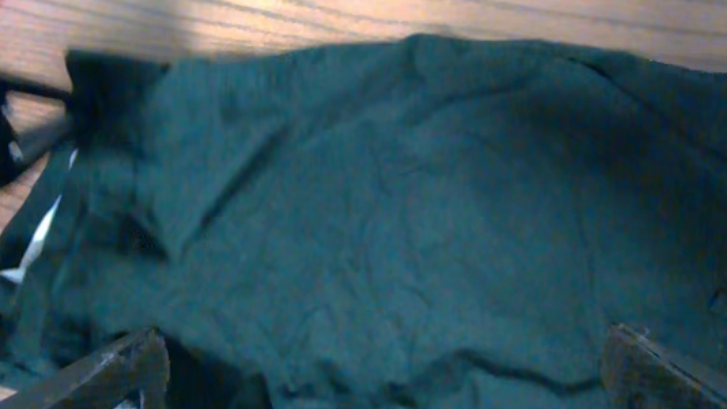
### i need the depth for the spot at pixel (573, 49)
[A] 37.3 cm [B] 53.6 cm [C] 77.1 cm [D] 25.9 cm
D

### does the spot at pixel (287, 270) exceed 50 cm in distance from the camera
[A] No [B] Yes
A

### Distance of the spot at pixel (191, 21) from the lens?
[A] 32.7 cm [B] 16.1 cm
A

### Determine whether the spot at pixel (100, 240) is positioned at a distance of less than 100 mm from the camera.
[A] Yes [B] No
B

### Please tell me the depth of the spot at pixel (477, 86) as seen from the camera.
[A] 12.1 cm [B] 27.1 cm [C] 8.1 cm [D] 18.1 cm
B

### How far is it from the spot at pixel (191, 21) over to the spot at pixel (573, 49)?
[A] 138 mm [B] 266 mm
B

